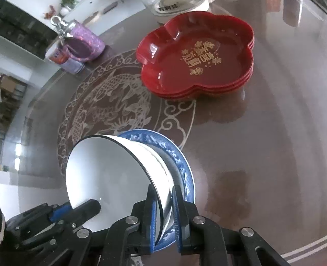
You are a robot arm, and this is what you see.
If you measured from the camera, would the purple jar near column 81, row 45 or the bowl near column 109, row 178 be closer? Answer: the bowl
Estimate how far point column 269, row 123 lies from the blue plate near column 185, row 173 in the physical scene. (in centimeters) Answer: about 13.2 centimetres
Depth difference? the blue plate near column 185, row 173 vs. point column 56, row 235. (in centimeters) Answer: about 6.3 centimetres
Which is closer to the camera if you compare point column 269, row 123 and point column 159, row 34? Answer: point column 269, row 123
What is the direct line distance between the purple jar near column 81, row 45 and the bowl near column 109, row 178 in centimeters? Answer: about 36.5 centimetres
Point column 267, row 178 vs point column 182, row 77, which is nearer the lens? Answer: point column 267, row 178
